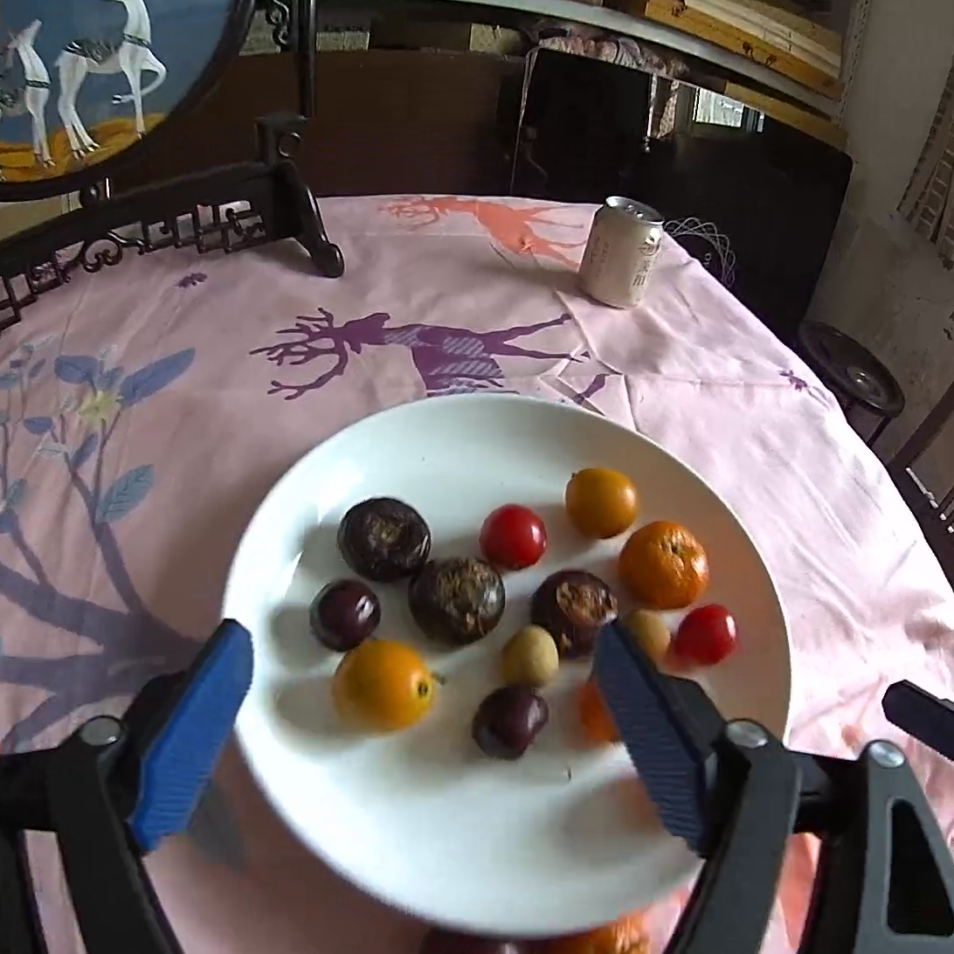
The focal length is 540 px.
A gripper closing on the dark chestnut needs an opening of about 1.6 in.
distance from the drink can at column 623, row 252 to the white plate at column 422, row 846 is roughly 17.2 in
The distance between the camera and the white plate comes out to 6.4 in.
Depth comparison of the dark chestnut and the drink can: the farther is the drink can.
